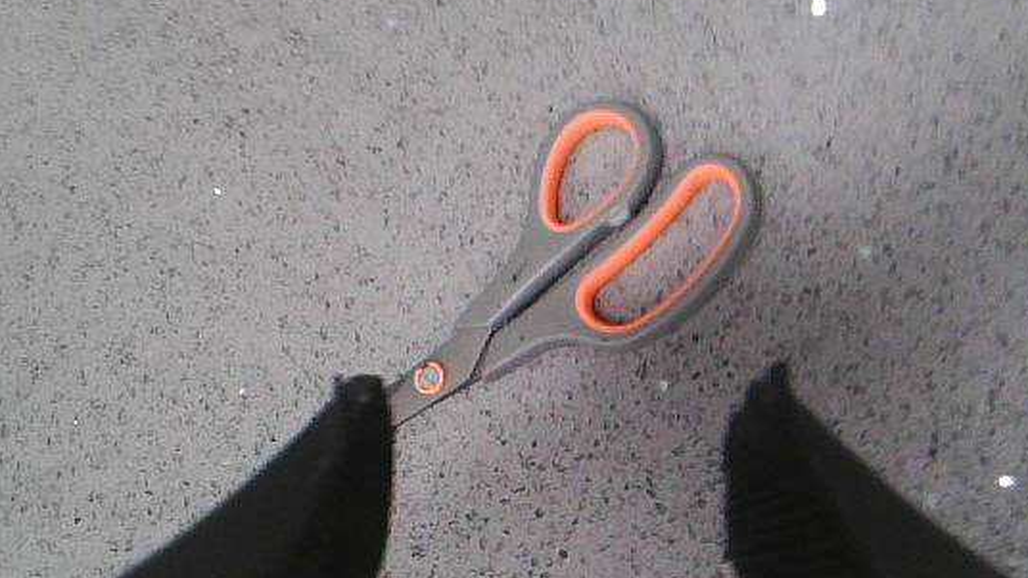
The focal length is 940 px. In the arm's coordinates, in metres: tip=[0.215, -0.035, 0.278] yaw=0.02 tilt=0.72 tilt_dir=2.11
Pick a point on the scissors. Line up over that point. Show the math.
Scissors: pixel (557, 313)
Where the gripper would land: (782, 441)
Error right in the image ~ -0.067 m
Error up in the image ~ 0.035 m
Image right, in the arm's axes = (cos(yaw), sin(yaw)) = (cos(0.02), sin(0.02)) = (1.000, 0.020)
Image up, in the arm's axes = (-sin(yaw), cos(yaw)) = (-0.020, 1.000)
Move = error right * image right + error up * image up = -0.067 * (1.000, 0.020) + 0.035 * (-0.020, 1.000) = (-0.068, 0.034) m
Target = tip + move = (0.215, -0.035) + (-0.068, 0.034) = (0.147, -0.001) m
Distance to move = sqrt((-0.068)**2 + 0.034**2) = 0.076 m
Lined up to begin with (within 0.02 m)? 0.076 >= 0.02, so no
